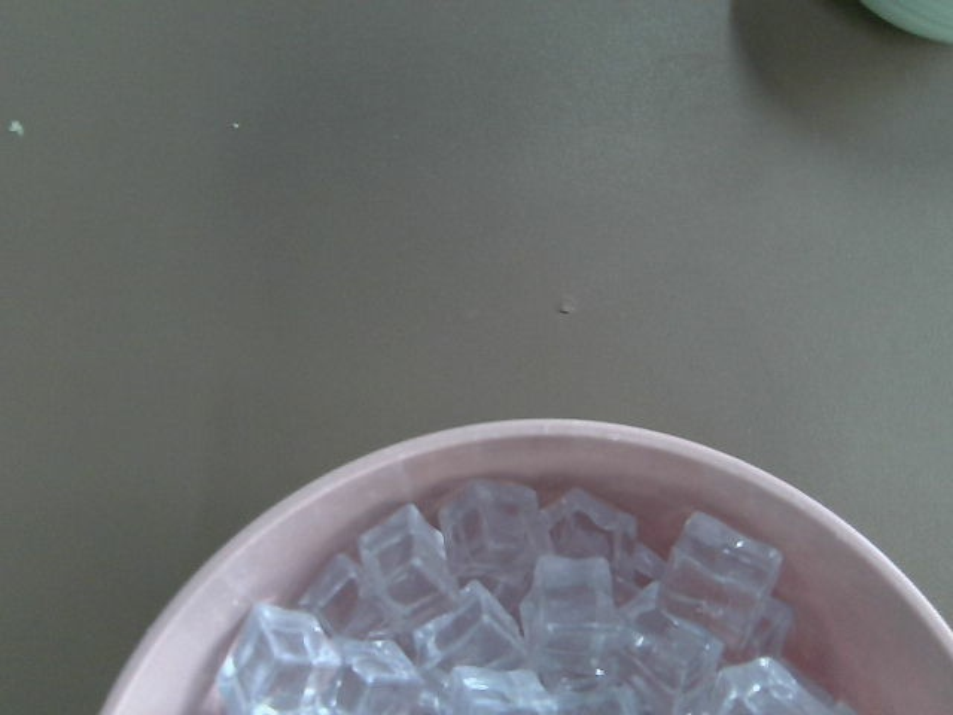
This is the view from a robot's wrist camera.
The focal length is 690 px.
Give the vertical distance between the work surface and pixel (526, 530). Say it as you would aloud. Forty-nine millimetres.
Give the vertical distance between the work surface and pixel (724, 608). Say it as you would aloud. Sixty millimetres.
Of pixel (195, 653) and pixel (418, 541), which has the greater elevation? Pixel (195, 653).
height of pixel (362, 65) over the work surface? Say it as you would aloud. Zero millimetres.
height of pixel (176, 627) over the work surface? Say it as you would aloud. Ninety-seven millimetres.
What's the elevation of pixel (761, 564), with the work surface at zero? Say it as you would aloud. Sixty-four millimetres.
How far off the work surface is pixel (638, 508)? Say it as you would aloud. Forty-five millimetres.
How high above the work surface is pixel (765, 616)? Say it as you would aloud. Fifty-eight millimetres.
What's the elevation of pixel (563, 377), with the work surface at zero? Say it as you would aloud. Zero millimetres.
